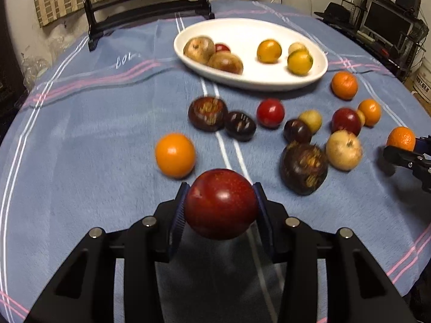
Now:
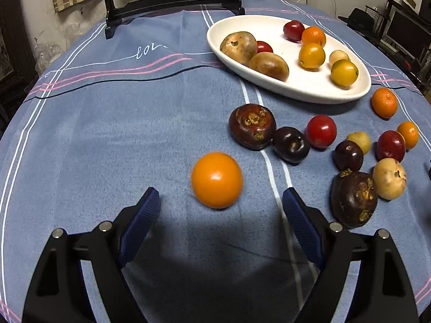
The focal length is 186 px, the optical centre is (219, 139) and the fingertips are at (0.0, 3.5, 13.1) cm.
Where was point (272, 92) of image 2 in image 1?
[228, 86]
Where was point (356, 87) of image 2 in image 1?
[313, 73]
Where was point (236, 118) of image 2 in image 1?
[193, 107]
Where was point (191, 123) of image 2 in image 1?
[160, 115]
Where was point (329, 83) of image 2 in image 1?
[286, 73]
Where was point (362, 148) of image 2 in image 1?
[311, 123]
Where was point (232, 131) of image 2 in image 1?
[190, 119]
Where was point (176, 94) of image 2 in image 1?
[148, 94]
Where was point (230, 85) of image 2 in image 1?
[191, 83]
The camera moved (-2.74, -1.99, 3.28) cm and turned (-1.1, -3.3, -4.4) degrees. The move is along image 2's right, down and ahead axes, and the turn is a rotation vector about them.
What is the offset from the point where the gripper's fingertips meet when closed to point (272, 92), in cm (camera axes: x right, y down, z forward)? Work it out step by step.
In image 1: (228, 86)
Lens distortion: too large to triangulate
Depth by eye ≈ 18.6 cm
Right of the camera ≈ 5.6 cm
Down from the camera ≈ -4.9 cm
Offset = (right, down, depth) - fingertips = (5.6, -4.9, 18.6) - (0.0, 3.5, 13.1) = (5.6, -8.4, 5.5) cm
If I closed now, would that point be between the fingertips? no
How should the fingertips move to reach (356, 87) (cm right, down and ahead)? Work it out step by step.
In image 1: (313, 73)
Lens distortion: too large to triangulate
Depth by eye ≈ 20.0 cm
Right of the camera ≈ 19.1 cm
Down from the camera ≈ -7.2 cm
Offset = (right, down, depth) - fingertips = (19.1, -7.2, 20.0) - (0.0, 3.5, 13.1) = (19.1, -10.7, 6.9) cm
If I closed now, would that point be between the fingertips? no
